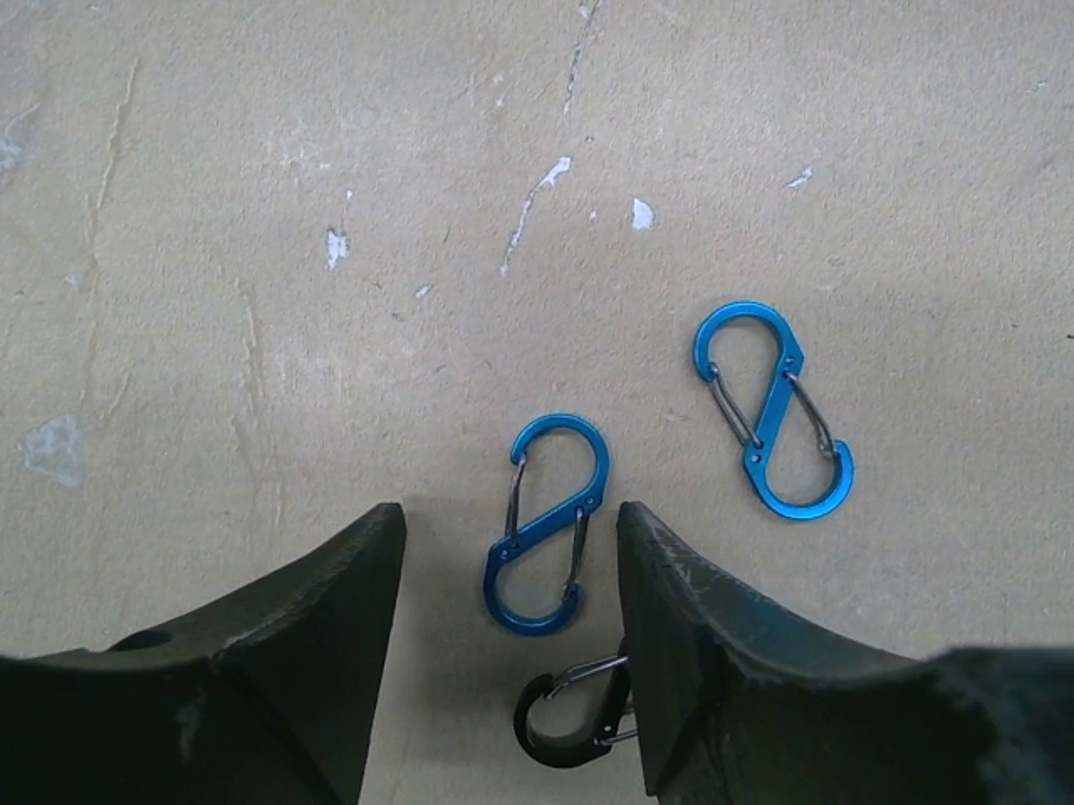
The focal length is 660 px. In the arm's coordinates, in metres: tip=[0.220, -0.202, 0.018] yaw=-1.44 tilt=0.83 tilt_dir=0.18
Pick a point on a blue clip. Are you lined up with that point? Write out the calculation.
Blue clip: pixel (759, 440)
Where the gripper would land, going straight down: (510, 515)
Offset right in the picture ≈ 0.055 m
Offset up in the picture ≈ 0.018 m
Picture right, in the arm's axes = (cos(yaw), sin(yaw)) = (cos(-1.44), sin(-1.44)) = (0.130, -0.991)
Picture up, in the arm's axes = (-sin(yaw), cos(yaw)) = (0.991, 0.130)
Move = offset right × picture right + offset up × picture up = 0.055 × (0.130, -0.991) + 0.018 × (0.991, 0.130) = (0.025, -0.052) m
Goal = tip + move = (0.220, -0.202) + (0.025, -0.052) = (0.245, -0.254) m
Distance to move = √(0.025² + (-0.052)²) = 0.058 m
Lined up (within 0.02 m)? 0.058 ≥ 0.02, so no
